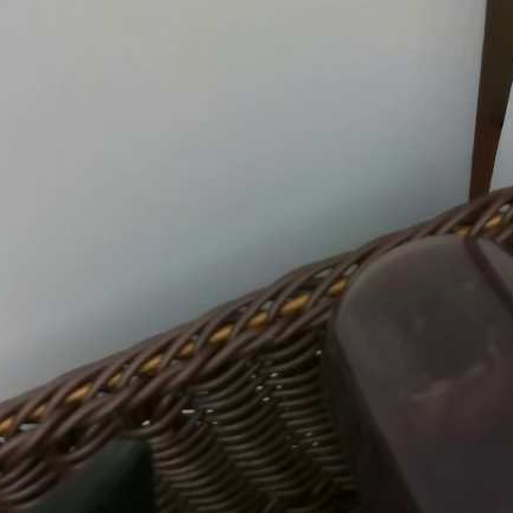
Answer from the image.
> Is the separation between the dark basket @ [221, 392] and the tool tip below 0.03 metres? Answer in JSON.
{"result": false}
